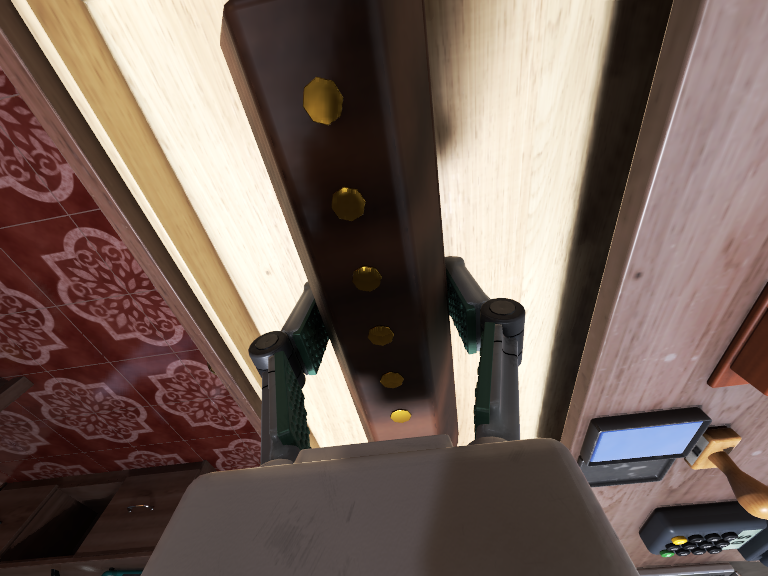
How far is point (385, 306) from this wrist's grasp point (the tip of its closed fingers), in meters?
0.055

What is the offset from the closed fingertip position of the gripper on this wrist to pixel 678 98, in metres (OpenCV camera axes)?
(0.162, -0.109, 0.004)

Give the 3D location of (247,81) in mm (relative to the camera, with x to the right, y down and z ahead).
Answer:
(-33, -49, 70)

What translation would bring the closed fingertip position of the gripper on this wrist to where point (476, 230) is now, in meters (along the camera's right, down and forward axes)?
(0.097, -0.065, 0.153)

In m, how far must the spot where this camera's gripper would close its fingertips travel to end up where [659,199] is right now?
0.192

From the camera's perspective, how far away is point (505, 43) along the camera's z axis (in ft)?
0.753

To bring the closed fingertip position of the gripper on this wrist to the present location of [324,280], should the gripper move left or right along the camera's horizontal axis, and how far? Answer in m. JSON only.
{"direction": "left", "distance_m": 0.021}

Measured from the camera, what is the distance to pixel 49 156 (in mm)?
866

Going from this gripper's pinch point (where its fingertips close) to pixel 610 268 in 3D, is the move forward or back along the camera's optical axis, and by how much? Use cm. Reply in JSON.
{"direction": "forward", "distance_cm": 7.7}

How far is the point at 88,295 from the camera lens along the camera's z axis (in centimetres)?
112.7

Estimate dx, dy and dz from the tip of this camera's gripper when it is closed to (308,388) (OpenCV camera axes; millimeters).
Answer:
(-115, 147, 285)

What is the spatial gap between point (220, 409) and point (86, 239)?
95.1 centimetres

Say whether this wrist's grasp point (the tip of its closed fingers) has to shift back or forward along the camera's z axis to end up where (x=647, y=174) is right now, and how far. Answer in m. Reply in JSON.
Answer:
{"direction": "forward", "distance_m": 0.029}

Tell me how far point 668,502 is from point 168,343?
1.580m

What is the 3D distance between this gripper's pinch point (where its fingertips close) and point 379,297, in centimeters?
5.7

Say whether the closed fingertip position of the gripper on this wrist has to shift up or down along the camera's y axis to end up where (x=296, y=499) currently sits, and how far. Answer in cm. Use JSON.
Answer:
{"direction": "down", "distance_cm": 3.4}

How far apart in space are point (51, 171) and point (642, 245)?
140.6cm

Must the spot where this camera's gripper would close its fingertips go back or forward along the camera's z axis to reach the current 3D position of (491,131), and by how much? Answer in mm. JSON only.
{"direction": "forward", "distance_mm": 104}

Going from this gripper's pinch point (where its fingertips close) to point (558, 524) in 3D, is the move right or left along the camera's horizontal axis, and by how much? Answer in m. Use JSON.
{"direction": "right", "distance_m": 0.025}

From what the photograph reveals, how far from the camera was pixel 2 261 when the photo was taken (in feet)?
3.434
